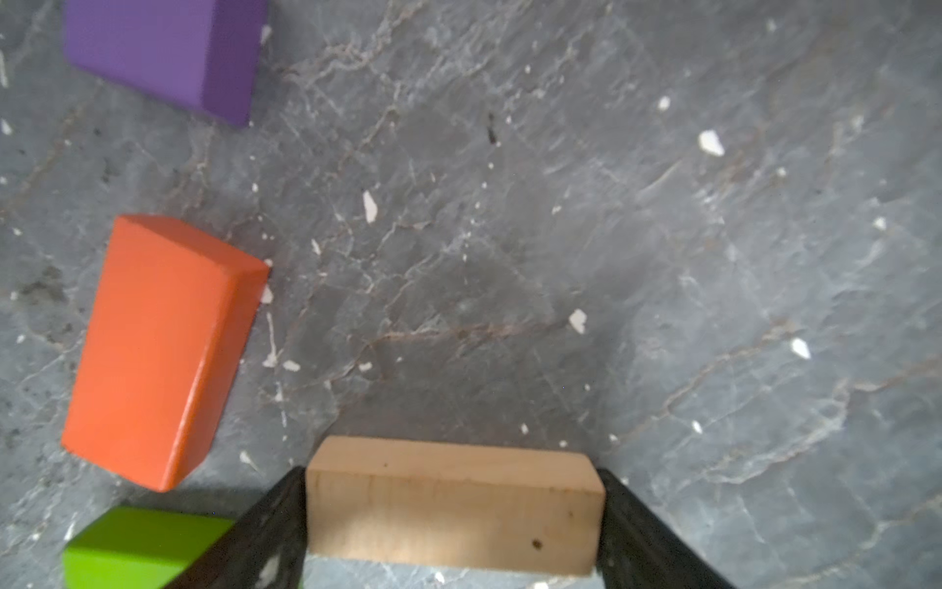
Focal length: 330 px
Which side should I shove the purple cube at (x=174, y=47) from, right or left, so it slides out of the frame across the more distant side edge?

left

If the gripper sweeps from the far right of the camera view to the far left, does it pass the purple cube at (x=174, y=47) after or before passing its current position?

after

